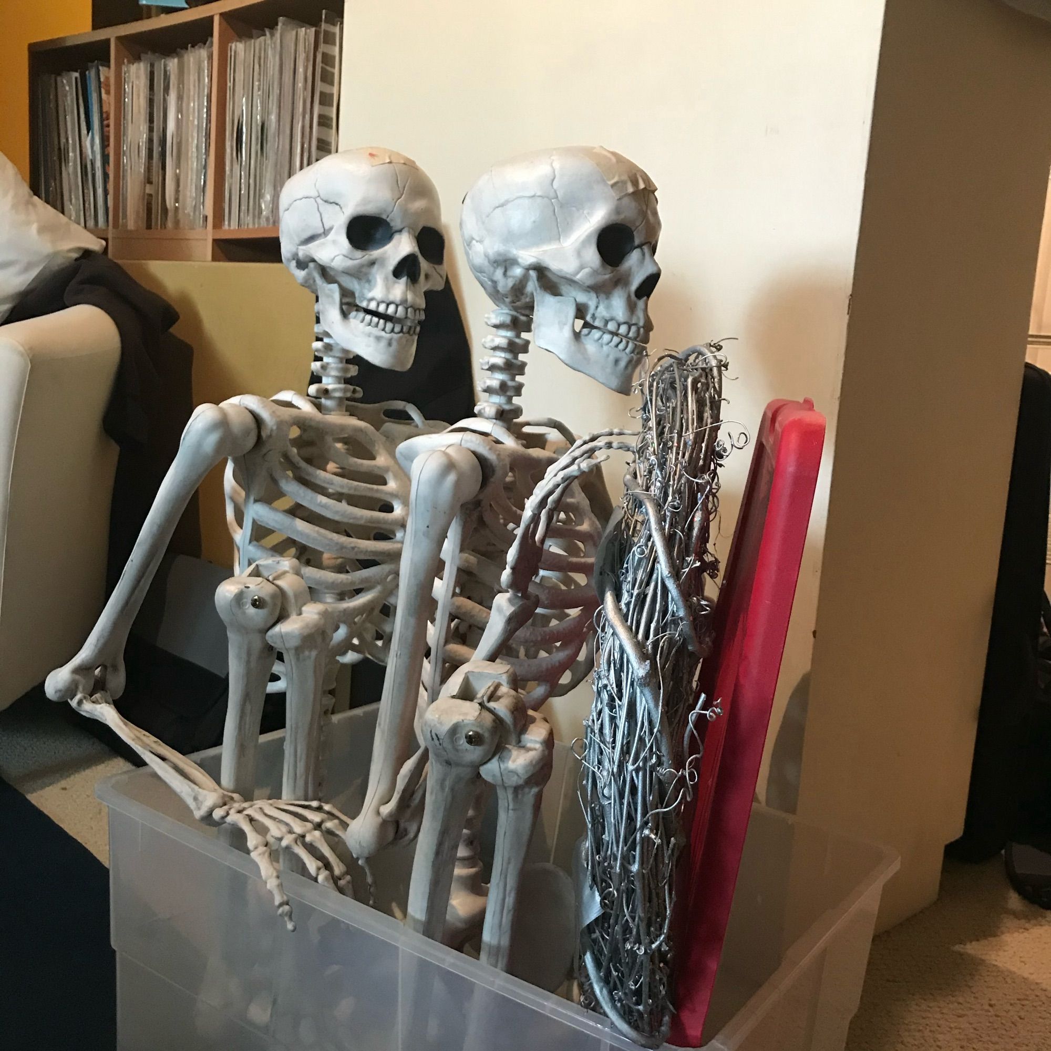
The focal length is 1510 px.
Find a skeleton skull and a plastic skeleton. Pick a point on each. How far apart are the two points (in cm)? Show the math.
Skeleton skull: at (569, 253), depth ≈ 124.8 cm
Plastic skeleton: at (498, 456), depth ≈ 122.8 cm
Difference across the image ≈ 17.9 cm
Depth difference = 124.8 - 122.8 = 2.0 cm
Distance = √(difference across the image² + depth difference²) = √(17.9² + 2.0²) = 18.0 cm
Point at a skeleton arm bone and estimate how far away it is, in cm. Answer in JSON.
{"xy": [410, 628], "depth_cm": 120.4}
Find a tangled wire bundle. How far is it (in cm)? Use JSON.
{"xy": [647, 691], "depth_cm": 98.3}
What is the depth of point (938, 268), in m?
1.503
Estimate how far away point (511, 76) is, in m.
1.690
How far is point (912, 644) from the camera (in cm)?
163.2
